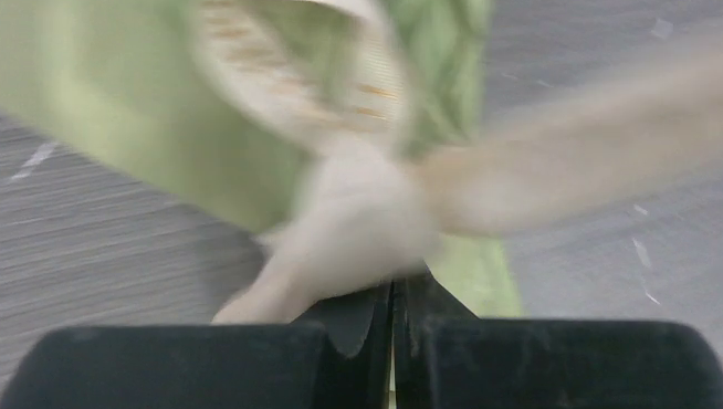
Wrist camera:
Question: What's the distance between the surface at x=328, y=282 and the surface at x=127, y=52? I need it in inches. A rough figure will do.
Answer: Around 4 in.

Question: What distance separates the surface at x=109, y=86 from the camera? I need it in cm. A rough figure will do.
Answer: Around 15 cm.

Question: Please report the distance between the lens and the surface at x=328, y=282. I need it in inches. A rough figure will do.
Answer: Around 4 in.

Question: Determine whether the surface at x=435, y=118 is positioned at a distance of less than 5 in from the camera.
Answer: No.

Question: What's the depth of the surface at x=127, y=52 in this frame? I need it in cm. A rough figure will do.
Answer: Around 15 cm.

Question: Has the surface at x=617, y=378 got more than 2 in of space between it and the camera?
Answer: No.

